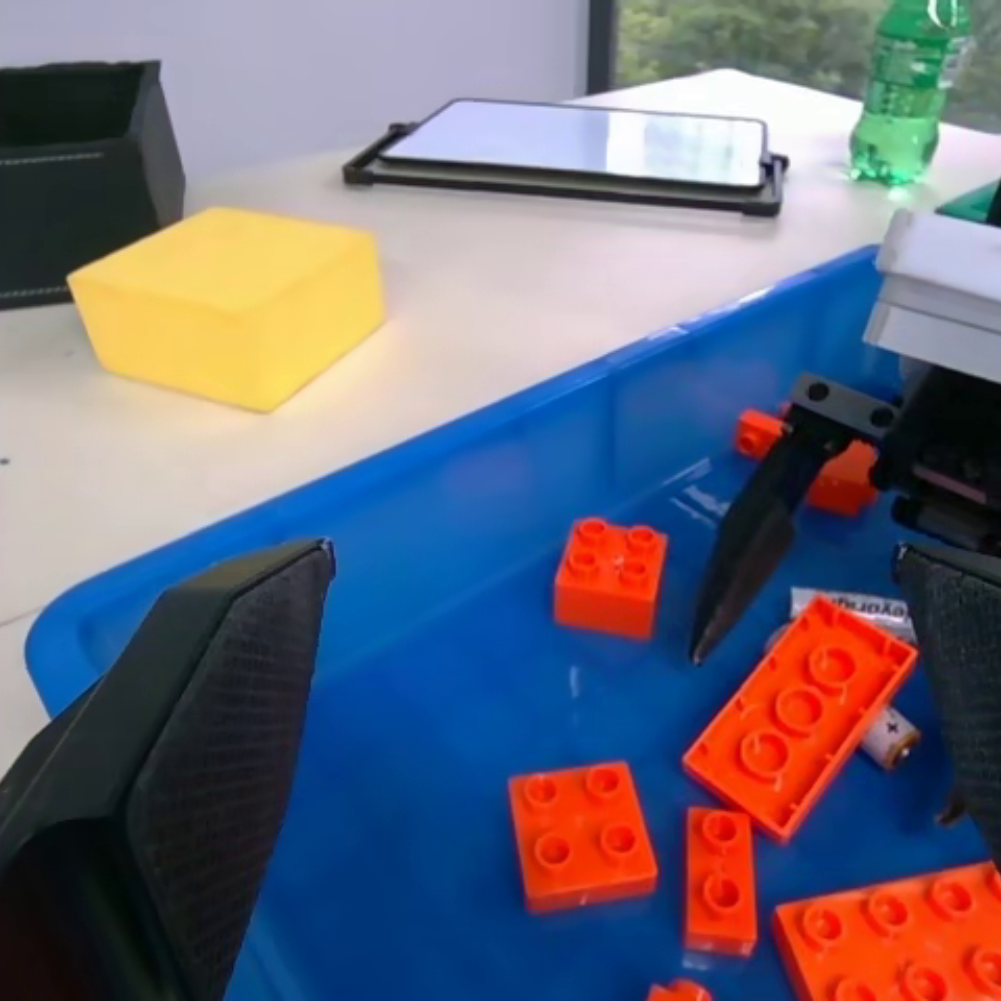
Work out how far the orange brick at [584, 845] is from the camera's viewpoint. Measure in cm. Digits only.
19.1
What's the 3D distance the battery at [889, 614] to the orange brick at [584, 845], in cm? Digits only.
12.0
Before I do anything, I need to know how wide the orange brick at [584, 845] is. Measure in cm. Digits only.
3.1
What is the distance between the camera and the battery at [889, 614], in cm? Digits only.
24.6
